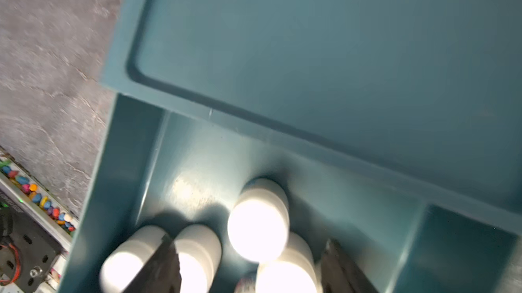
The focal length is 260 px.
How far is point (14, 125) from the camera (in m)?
0.366
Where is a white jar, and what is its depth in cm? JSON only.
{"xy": [257, 219], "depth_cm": 14.3}
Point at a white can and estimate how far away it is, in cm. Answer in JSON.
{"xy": [197, 243], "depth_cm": 16.1}
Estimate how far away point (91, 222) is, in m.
0.142
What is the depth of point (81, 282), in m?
0.153
